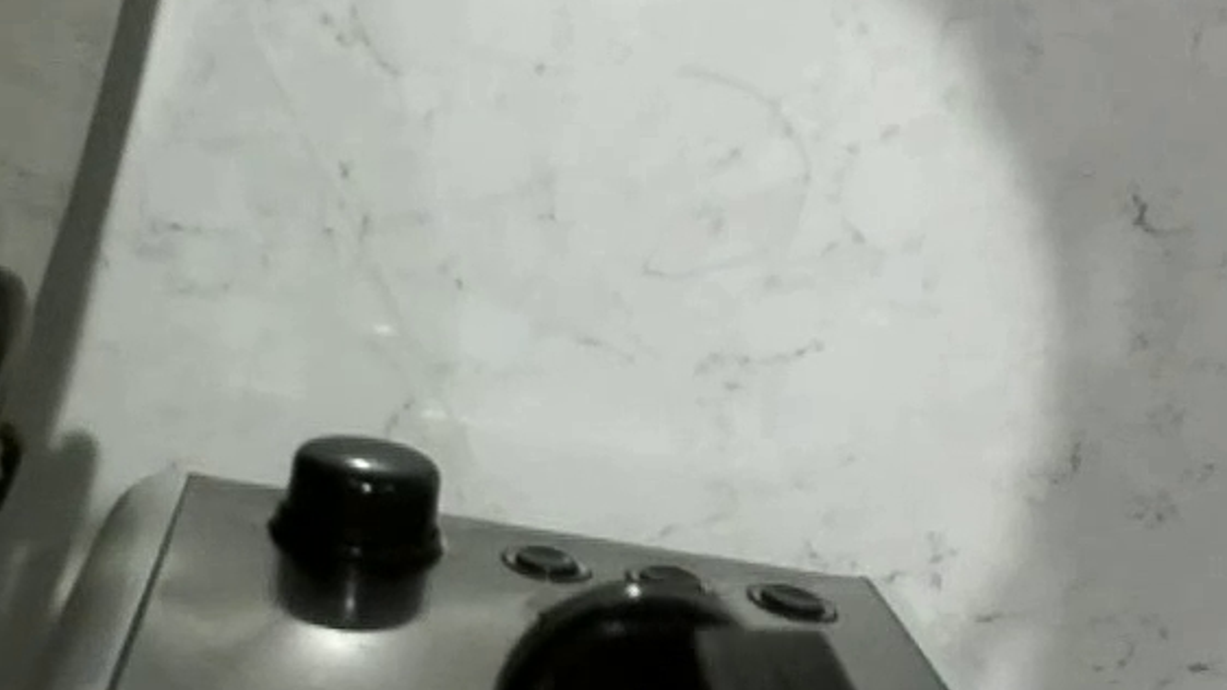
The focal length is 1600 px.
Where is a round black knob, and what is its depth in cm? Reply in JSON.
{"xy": [356, 514], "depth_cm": 26.3}
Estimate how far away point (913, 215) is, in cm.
30.5
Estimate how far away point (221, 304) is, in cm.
30.6
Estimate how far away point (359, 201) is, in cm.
30.0
